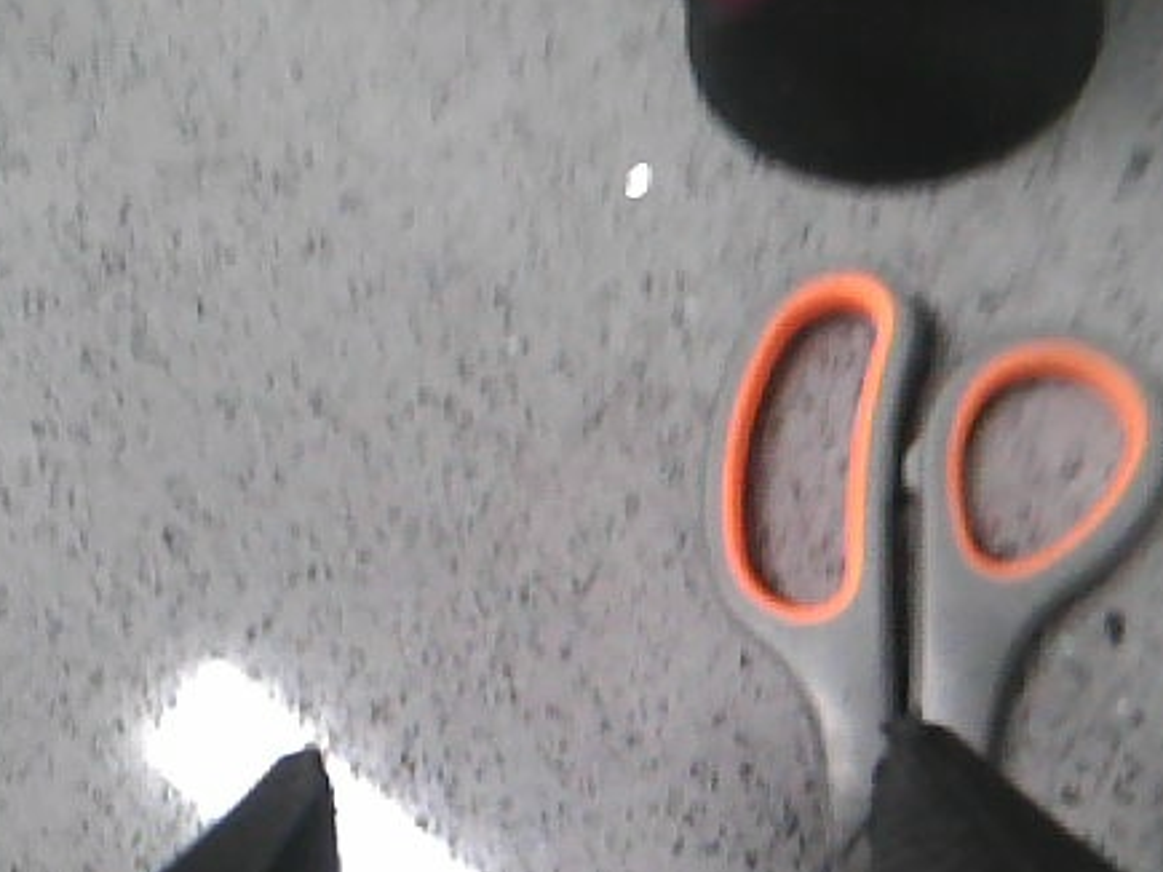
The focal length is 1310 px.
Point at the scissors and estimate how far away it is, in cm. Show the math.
Position in the image: (974, 605)
Opposite edges: (715, 433), (1034, 639)
Span in the image = sqrt((1034 - 715)^2 + (639 - 433)^2) = 380 px
True span: about 6.4 cm
Distance = focal length * true span / span in the image = 1310 * 6.4 / 380 = 22.1 cm
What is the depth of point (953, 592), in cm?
21.6
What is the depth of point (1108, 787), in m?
0.211
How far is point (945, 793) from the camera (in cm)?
9.8
